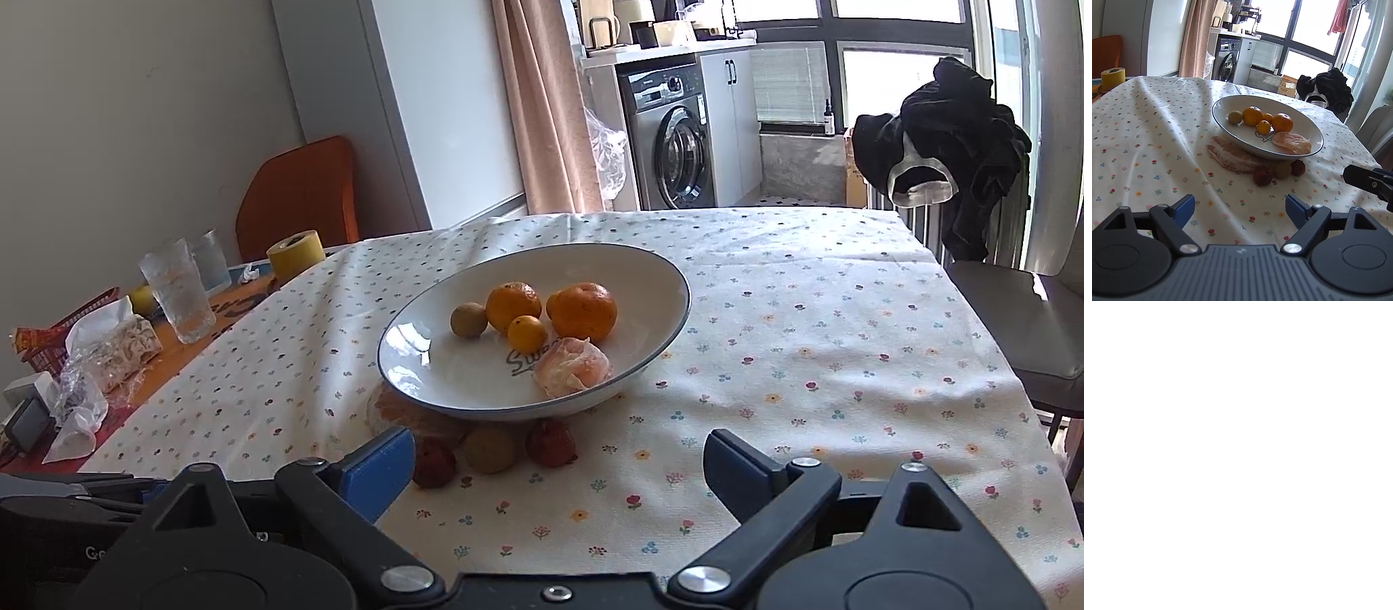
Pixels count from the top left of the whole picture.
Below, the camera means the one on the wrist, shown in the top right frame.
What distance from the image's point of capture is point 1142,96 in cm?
35.0

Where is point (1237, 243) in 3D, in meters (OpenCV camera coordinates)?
(-0.005, 0.093, 0.160)

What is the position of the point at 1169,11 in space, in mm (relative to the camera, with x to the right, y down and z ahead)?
(-432, -827, 735)

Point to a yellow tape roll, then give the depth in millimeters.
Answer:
(1112, 77), 373 millimeters

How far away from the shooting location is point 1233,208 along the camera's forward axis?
195mm

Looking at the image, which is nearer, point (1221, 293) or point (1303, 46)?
point (1221, 293)

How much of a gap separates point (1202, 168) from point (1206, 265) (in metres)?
0.190

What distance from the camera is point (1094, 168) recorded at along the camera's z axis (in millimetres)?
179

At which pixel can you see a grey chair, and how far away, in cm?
(1385, 126), 89.8 cm

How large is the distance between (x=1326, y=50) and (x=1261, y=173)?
2869 millimetres

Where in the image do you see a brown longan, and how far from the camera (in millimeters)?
(1234, 117), 319 millimeters

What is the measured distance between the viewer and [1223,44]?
1.536 m

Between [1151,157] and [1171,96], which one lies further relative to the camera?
[1171,96]

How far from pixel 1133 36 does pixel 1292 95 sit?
2.130m

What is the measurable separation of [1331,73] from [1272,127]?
3.815ft

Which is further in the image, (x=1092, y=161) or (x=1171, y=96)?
(x=1171, y=96)

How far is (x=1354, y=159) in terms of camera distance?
0.347 m

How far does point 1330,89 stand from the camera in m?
1.098

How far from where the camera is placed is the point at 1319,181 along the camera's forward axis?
0.266 m

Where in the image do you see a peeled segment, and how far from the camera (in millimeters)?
(1292,142), 282 millimeters

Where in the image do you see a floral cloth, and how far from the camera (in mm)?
(1147, 139), 252 mm

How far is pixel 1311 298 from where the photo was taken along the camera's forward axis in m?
0.034
